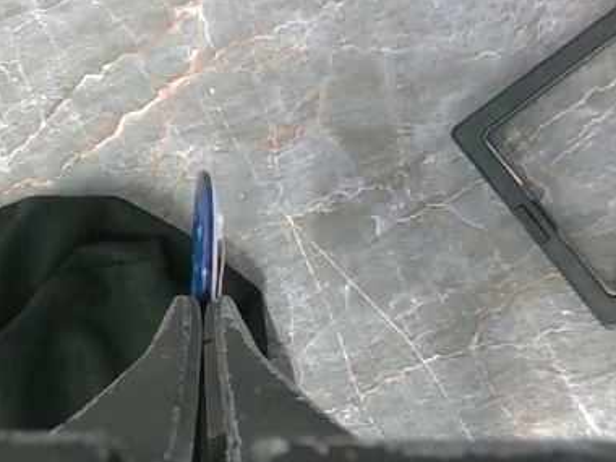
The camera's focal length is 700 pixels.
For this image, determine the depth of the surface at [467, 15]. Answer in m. 0.219 meters
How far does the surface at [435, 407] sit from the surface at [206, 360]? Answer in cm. 12.9 centimeters
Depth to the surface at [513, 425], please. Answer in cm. 21.4 centimeters
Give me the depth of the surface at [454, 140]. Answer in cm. 21.0 centimeters
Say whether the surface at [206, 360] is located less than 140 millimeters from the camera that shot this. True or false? true
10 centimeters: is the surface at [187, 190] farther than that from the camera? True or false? true
